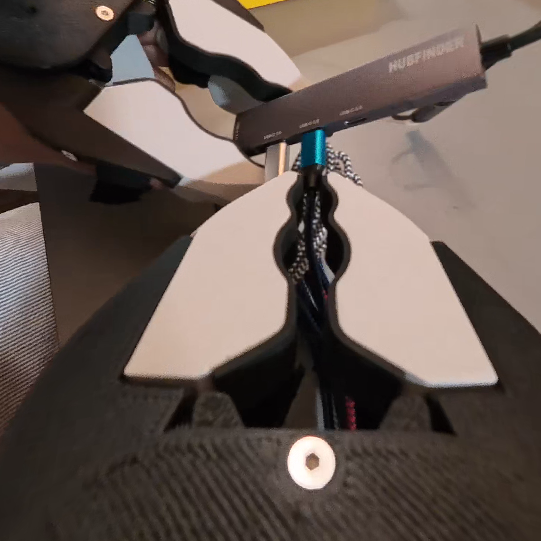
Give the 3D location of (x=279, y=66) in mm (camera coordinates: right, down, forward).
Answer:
(4, -93, 160)

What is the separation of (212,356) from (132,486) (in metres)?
0.022

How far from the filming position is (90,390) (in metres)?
0.071

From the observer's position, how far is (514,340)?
0.071 m

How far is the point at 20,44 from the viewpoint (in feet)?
0.407

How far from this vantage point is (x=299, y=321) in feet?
0.619

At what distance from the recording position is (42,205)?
0.233 metres

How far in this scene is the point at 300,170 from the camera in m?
0.138

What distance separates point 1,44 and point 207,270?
0.108 meters

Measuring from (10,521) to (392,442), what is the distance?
1.95 inches

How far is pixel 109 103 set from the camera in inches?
5.37

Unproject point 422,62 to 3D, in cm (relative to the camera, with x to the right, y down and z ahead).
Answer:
(5.0, -6.8, 11.0)

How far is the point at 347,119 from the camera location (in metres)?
0.127

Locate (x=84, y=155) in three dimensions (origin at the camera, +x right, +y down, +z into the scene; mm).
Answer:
(-63, -41, 134)

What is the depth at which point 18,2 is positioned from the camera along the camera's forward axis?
0.124m

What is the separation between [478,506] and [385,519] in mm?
12
